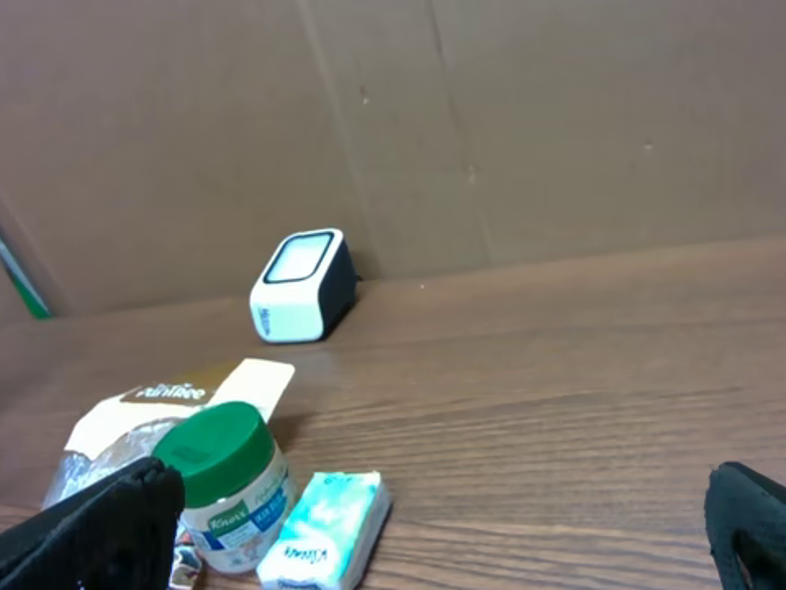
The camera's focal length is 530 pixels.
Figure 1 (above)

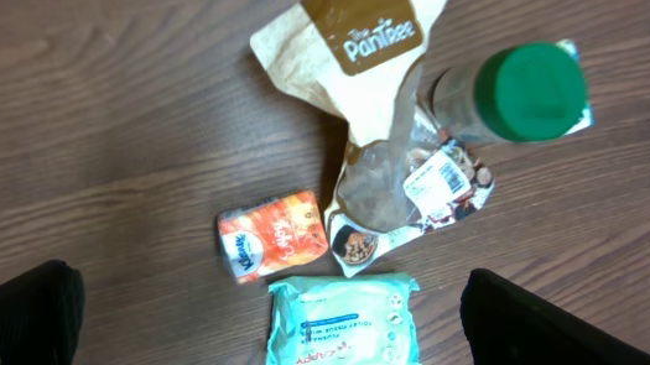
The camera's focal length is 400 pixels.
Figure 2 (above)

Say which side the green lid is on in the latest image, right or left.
Right

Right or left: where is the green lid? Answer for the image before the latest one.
Left

